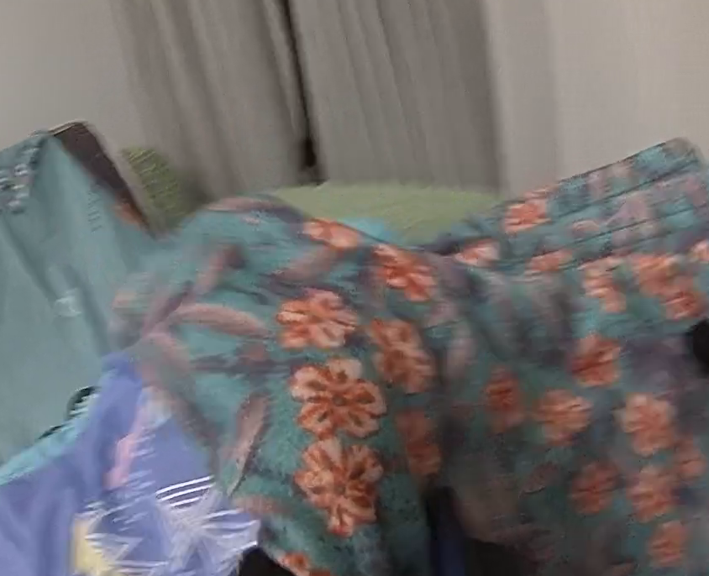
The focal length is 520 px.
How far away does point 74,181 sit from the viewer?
85.5 cm

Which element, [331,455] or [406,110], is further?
[406,110]

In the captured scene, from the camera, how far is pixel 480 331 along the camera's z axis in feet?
0.516

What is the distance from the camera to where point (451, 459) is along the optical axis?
0.137 m

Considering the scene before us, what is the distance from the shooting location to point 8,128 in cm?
93.0

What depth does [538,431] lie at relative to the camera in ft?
0.510

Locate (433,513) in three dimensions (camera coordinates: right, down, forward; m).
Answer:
(0.018, 0.051, 0.108)

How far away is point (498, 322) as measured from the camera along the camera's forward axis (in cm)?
16.2

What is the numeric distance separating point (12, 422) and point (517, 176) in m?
0.881

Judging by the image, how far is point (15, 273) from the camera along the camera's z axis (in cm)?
75.9

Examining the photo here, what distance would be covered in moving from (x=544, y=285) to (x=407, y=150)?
70.9cm

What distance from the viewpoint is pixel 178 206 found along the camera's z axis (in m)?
1.057

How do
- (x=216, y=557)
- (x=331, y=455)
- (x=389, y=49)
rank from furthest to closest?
(x=389, y=49)
(x=216, y=557)
(x=331, y=455)

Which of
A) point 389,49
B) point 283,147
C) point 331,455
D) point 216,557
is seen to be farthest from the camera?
point 283,147

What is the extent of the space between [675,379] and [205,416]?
15.7 cm

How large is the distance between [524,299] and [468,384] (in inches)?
1.63

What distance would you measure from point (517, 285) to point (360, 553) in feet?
0.363

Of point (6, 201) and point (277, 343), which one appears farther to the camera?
point (6, 201)

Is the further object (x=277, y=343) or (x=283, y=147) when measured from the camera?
(x=283, y=147)

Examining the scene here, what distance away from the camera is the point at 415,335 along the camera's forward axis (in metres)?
0.143

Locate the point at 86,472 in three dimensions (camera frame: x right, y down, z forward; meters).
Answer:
(-0.302, 0.192, 0.492)

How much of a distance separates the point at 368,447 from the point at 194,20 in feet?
3.676

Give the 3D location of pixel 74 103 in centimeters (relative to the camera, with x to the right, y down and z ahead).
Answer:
(-67.0, -47.1, 106.5)
